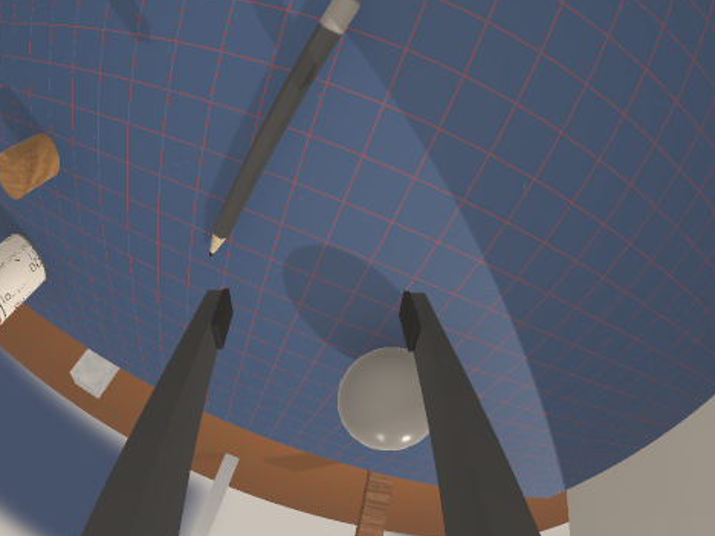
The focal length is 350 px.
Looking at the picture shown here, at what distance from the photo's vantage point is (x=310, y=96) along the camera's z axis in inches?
4.64

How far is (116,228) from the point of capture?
0.561 feet

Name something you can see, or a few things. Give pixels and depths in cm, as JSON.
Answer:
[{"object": "cylinder", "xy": [26, 165], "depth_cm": 12.1}, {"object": "ball", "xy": [384, 400], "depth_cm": 15.1}, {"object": "pencil", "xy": [283, 112], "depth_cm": 11.4}]

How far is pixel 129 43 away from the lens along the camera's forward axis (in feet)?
0.345

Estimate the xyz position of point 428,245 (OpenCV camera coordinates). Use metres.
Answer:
(0.031, -0.010, 0.151)

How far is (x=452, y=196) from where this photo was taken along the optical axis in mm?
135

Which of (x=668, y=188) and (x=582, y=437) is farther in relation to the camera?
(x=582, y=437)

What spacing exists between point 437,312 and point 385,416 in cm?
5.8

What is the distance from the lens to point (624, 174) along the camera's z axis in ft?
0.379

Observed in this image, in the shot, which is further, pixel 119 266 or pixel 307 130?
pixel 119 266

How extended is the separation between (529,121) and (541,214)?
4.1cm

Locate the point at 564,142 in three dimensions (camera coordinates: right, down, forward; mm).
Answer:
(83, -47, 114)

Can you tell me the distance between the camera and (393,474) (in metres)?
0.320

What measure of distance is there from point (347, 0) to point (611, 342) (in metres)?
0.224

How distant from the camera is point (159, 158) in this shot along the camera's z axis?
140 millimetres

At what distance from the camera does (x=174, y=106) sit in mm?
123

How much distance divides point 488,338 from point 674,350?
158 mm

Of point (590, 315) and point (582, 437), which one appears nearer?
point (590, 315)
